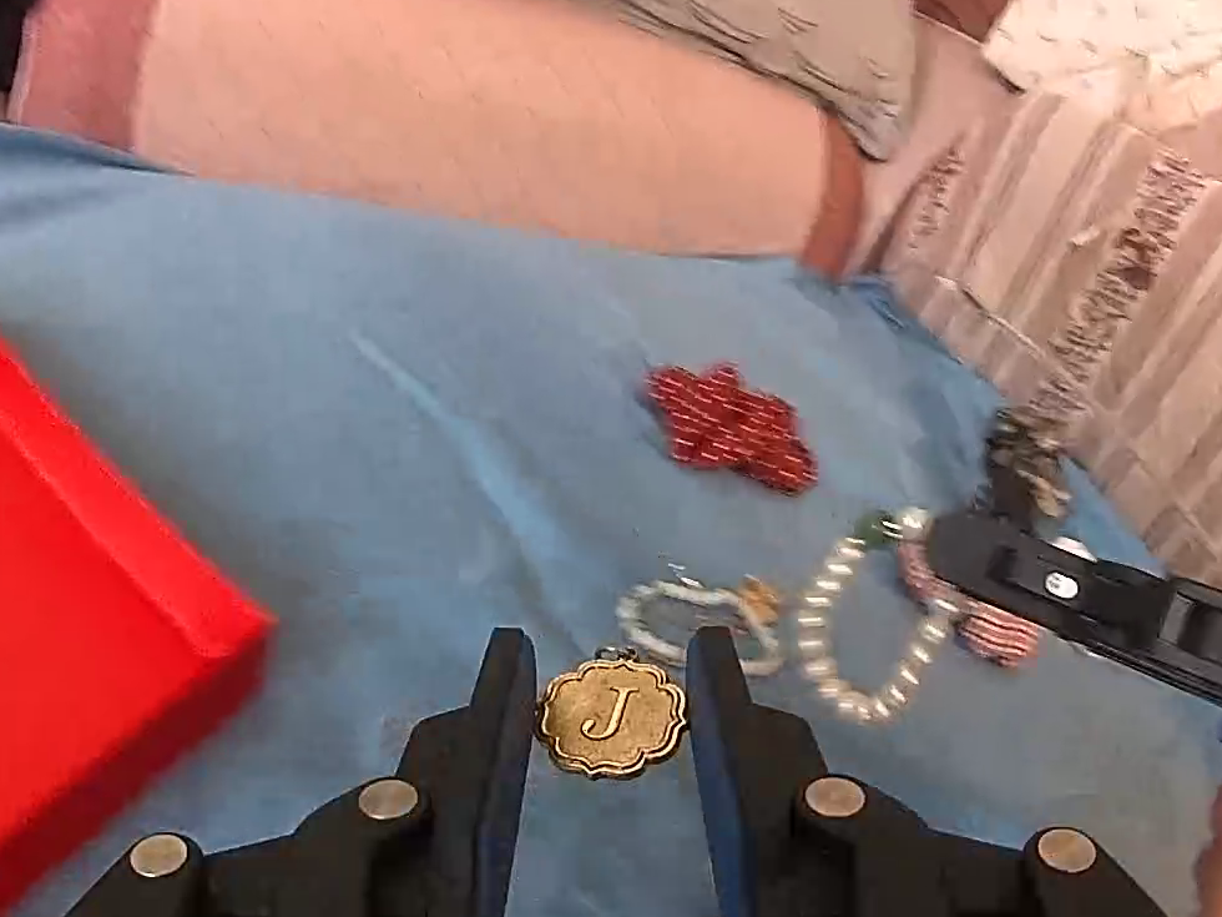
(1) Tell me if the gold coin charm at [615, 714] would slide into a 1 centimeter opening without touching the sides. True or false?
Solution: False.
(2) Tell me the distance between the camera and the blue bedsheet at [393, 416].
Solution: The blue bedsheet has a depth from the camera of 32.7 centimeters.
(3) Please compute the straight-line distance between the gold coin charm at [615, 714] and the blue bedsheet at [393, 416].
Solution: A string stretched from the gold coin charm at [615, 714] to the blue bedsheet at [393, 416] would measure 24.1 centimeters.
